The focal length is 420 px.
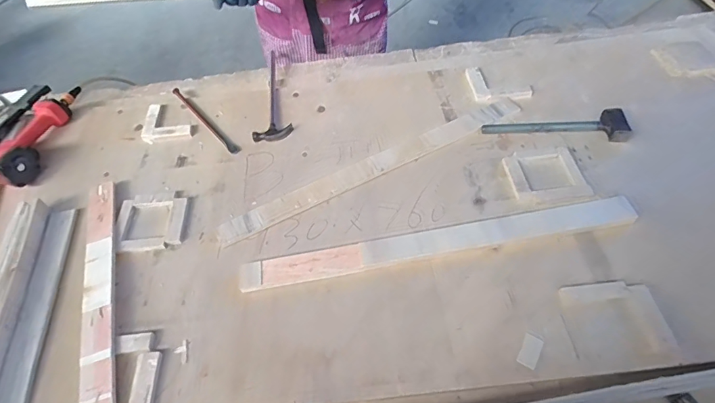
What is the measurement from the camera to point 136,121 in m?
1.088

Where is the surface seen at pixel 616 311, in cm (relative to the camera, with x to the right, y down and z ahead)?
(44.0, 18.7, 71.6)

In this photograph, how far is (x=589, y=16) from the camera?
2.446 meters

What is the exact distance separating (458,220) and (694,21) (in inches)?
39.69

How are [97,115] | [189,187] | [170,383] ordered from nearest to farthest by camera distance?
[170,383]
[189,187]
[97,115]

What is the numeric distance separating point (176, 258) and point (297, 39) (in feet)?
2.287

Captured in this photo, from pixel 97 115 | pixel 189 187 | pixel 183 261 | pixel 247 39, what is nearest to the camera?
pixel 183 261

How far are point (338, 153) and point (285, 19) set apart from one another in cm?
46.0

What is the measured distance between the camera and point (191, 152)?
1015 millimetres

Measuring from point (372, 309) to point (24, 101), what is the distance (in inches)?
41.59

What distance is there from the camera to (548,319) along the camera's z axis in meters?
0.720

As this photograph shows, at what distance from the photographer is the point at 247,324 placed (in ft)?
2.469

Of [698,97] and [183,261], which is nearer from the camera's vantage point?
[183,261]

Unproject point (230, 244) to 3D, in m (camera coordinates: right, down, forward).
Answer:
(-0.257, 0.086, 0.852)

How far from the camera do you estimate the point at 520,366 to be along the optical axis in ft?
2.246

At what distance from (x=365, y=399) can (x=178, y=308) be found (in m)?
0.377

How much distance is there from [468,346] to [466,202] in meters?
0.304

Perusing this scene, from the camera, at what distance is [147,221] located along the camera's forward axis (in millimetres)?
894

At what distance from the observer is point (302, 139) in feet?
3.330

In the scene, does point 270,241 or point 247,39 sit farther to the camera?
point 247,39

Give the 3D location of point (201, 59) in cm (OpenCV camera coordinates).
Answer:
(-91.0, -82.3, 245.6)

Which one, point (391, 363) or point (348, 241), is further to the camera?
point (348, 241)

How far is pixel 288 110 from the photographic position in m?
1.078
